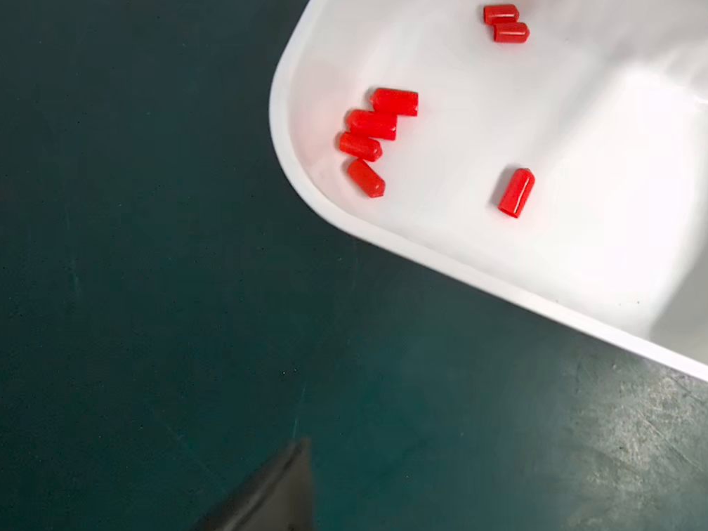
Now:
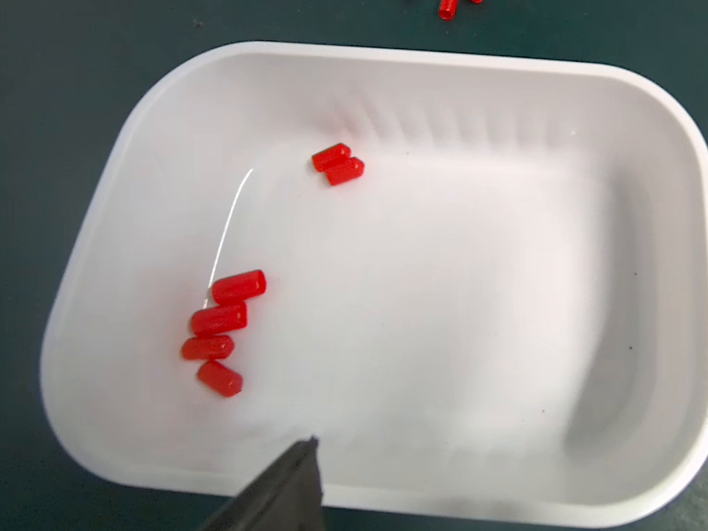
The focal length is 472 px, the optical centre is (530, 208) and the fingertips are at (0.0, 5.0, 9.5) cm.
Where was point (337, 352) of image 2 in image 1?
[473, 190]
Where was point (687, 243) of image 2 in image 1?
out of view
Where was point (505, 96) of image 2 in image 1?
[690, 20]
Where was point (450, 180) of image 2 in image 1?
[598, 79]
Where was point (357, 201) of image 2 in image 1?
[513, 64]
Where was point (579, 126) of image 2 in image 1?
out of view
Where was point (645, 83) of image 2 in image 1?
out of view
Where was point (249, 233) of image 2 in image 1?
[412, 54]
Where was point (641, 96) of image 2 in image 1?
out of view
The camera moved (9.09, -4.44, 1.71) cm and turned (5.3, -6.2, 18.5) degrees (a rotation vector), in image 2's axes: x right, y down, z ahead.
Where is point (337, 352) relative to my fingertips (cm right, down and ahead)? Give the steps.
Same point in image 1: (473, 190)
Lens distortion: small
With the camera's turn undone = (473, 190) rotated by (-5.3, 6.2, -18.5) degrees = (528, 244)
Shift in x = 528 - 337 = 191 px
Pixels from centre = 528 - 530 = -2 px
Depth = (focal length * move right - pixels from centre * move ahead) / shift = (472 * 9.09 - (-2) * 1.71) / 191 = (4290.48 - (-3.42)) / 191 = 4293.9 / 191 = 22.5 cm
Right of the camera ~ -9.2 cm
Down from the camera ~ 6.4 cm
Offset = (right, down, depth) - fingertips = (-9.2, 6.4, 22.5) - (0.0, 5.0, 9.5) = (-9.2, 1.4, 13.0) cm
If I closed now, would that point be between the fingertips? no
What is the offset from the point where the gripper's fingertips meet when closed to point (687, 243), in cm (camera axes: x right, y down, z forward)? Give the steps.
Same point in image 1: out of view, so can't triangulate
Estimated depth ~ 19.5 cm
Right of the camera = (x - centre x) * depth / focal length = (687 - 530) * 19.5 / 472 = 6.5 cm
Down from the camera = (y - centre y) * depth / focal length = (243 - 208) * 19.5 / 472 = 1.4 cm
Offset = (right, down, depth) - fingertips = (6.5, 1.4, 19.5) - (0.0, 5.0, 9.5) = (6.5, -3.6, 10.0) cm
If I closed now, would that point be between the fingertips? no
